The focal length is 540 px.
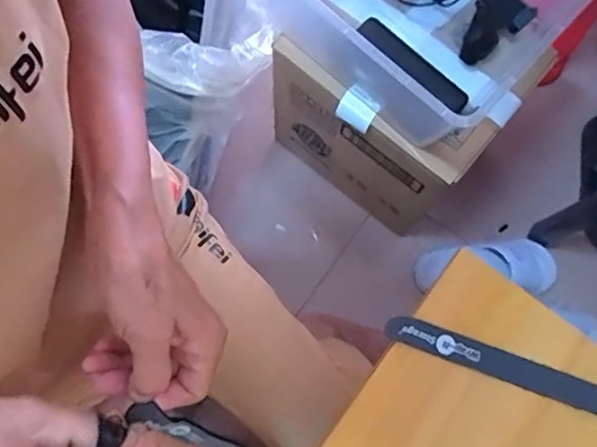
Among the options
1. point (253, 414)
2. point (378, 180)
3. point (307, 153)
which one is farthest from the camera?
point (307, 153)

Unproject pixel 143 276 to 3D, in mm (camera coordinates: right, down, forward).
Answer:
(-79, 27, 276)

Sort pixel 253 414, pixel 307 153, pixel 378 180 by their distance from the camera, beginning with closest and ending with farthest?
pixel 253 414
pixel 378 180
pixel 307 153

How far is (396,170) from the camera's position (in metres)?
0.705

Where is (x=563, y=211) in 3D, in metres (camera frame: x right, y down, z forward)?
(0.440, -0.019, 0.885)

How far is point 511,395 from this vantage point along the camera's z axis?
1.192 ft

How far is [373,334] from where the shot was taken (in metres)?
0.845

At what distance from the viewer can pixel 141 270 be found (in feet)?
0.909

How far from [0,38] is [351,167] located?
2.016 ft

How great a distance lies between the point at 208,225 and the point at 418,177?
0.986 ft

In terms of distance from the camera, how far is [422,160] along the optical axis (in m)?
0.638

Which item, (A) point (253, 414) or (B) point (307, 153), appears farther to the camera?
(B) point (307, 153)

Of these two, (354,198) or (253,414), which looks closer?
(253,414)

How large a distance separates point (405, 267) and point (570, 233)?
0.278m

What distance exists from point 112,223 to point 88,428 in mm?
105

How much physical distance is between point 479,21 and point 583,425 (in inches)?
18.74

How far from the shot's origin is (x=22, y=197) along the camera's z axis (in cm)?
26.2

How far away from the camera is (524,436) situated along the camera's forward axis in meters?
0.356

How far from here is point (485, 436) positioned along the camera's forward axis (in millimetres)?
358

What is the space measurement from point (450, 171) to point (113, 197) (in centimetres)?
44.9

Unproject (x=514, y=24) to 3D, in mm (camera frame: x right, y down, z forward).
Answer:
(262, -239, 650)

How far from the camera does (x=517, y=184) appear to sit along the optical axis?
95.0 cm
